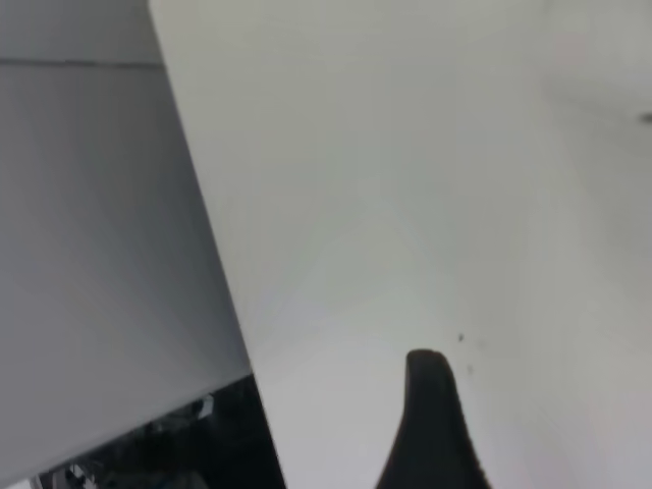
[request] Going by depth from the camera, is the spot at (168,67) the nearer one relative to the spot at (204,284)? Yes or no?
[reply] Yes
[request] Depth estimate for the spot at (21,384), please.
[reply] ~54.3cm
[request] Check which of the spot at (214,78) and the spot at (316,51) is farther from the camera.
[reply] The spot at (214,78)
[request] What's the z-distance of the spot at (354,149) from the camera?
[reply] ~44.8cm
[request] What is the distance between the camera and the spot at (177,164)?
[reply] ~72.4cm
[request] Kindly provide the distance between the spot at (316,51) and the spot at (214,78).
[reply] ~11.6cm
